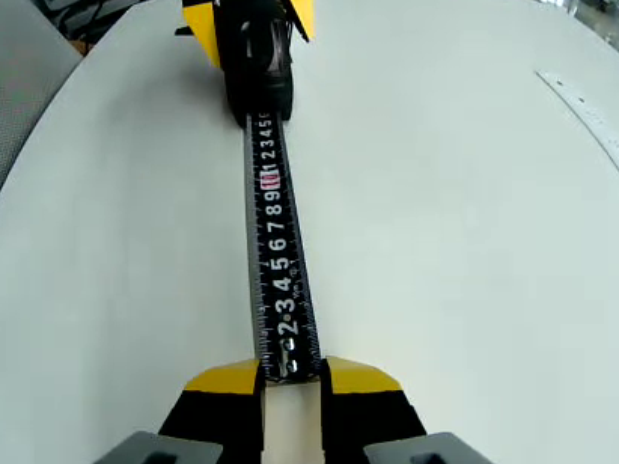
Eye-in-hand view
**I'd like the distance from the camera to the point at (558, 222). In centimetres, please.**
17.0 cm

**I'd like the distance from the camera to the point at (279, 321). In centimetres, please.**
12.1 cm

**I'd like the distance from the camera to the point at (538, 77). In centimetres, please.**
27.4 cm

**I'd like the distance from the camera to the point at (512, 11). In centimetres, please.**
42.8 cm

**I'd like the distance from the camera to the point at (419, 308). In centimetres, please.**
14.5 cm

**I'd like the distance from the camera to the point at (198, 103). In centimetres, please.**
23.1 cm

